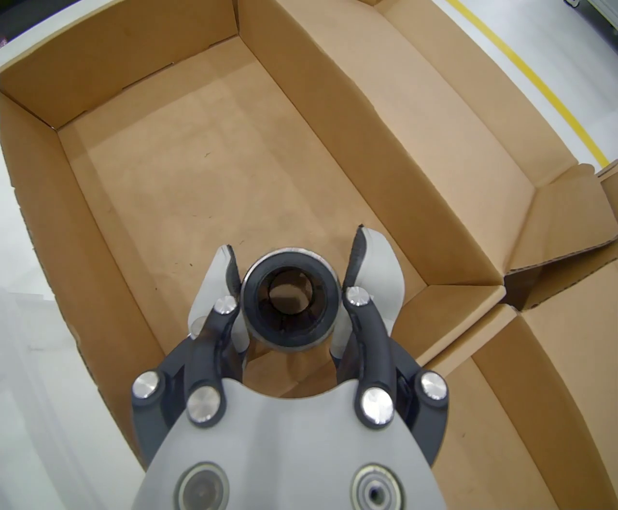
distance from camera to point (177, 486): 4 centimetres
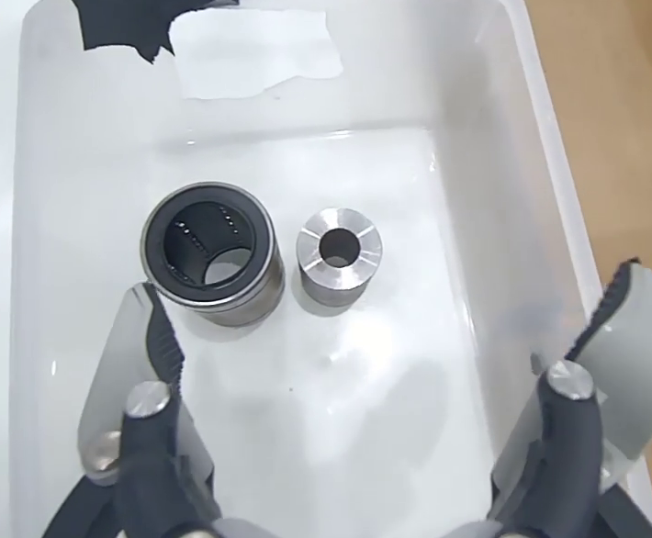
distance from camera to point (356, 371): 23 centimetres
